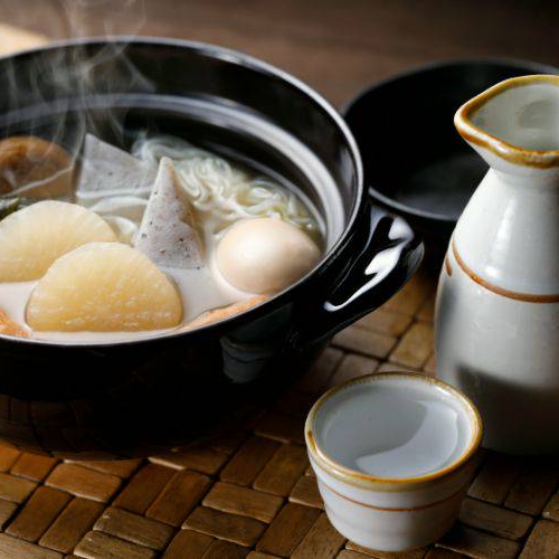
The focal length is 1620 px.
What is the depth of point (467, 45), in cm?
102.9
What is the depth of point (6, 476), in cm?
70.0
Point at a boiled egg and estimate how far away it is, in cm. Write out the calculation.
Pixel: (265, 255)
Edges: (216, 258), (320, 252)
Apparent span = sqrt((320 - 216)^2 + (258 - 252)^2) = 104 px
Real span: about 4.6 cm
Distance from the camera = focal length * real span / apparent span = 1620 * 4.6 / 104 = 71.7 cm
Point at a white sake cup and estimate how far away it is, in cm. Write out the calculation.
Pixel: (392, 457)
Edges: (386, 549), (399, 372)
Apparent span = sqrt((399 - 386)^2 + (549 - 372)^2) = 177 px
Real span: about 7.2 cm
Distance from the camera = focal length * real span / apparent span = 1620 * 7.2 / 177 = 65.9 cm
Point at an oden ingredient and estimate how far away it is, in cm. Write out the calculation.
Pixel: (104, 293)
Edges: (31, 294), (177, 291)
Apparent span = sqrt((177 - 31)^2 + (294 - 291)^2) = 146 px
Real span: about 6.2 cm
Distance from the camera = focal length * real span / apparent span = 1620 * 6.2 / 146 = 68.8 cm
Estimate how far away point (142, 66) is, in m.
0.797
